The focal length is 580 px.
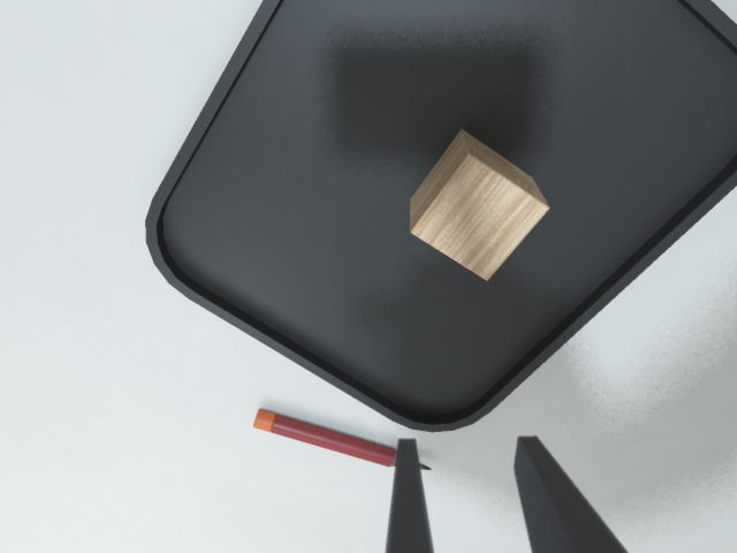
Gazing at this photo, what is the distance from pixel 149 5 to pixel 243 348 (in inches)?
8.39

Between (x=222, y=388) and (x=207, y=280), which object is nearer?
(x=207, y=280)

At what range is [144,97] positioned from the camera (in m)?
0.320

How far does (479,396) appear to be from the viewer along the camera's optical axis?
0.397 meters

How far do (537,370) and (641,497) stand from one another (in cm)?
14.5

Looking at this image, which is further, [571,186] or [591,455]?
[591,455]

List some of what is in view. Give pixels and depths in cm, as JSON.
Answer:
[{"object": "tray", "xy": [367, 131], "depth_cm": 31.8}, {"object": "marker", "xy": [326, 438], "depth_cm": 41.2}, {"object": "block", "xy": [476, 206], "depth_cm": 28.2}]

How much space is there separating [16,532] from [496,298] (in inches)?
17.99

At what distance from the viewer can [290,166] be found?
1.082ft

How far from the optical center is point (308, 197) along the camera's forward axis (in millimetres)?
338

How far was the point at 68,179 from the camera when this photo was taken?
0.345 metres

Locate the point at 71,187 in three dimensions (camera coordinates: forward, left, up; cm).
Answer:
(34.8, 17.7, 5.3)

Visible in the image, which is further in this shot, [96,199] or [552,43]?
[96,199]

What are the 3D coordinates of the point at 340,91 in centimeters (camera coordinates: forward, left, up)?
(30.9, 1.5, 9.8)

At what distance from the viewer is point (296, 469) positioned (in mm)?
444

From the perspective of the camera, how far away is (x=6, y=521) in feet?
1.622

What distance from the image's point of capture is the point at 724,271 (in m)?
0.345

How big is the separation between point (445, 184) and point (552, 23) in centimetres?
9.7
